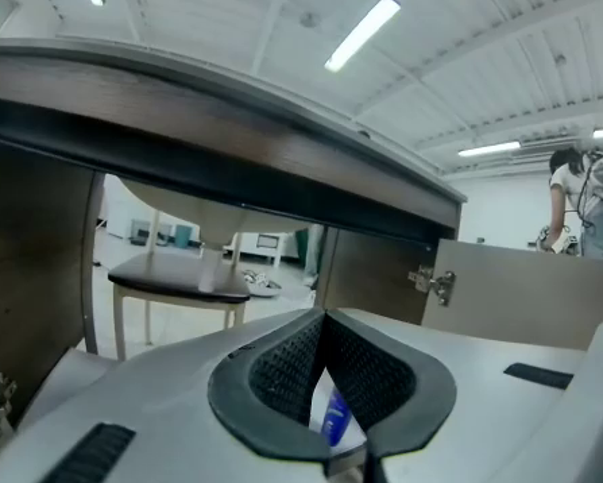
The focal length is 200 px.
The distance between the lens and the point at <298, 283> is 85.0 in.
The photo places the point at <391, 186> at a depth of 9.1 in.
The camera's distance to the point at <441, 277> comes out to 12.7 in.
